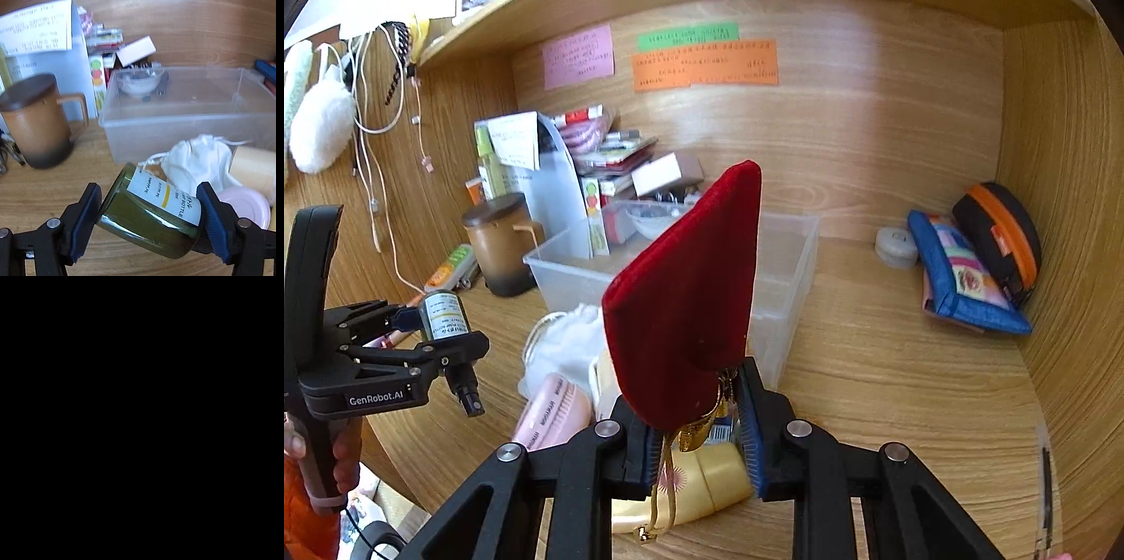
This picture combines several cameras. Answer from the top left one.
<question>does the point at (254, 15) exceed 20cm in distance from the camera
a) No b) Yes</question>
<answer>b) Yes</answer>
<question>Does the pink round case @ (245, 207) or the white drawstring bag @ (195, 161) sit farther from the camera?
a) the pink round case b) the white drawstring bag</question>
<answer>b) the white drawstring bag</answer>
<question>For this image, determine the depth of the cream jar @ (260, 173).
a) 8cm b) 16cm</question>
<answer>b) 16cm</answer>
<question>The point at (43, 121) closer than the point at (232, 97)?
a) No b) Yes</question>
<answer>b) Yes</answer>
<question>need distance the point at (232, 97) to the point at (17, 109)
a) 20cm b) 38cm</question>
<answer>b) 38cm</answer>
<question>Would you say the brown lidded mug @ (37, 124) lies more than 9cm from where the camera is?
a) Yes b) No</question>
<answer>a) Yes</answer>
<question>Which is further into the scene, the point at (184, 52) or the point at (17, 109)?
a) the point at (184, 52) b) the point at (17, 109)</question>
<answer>a) the point at (184, 52)</answer>
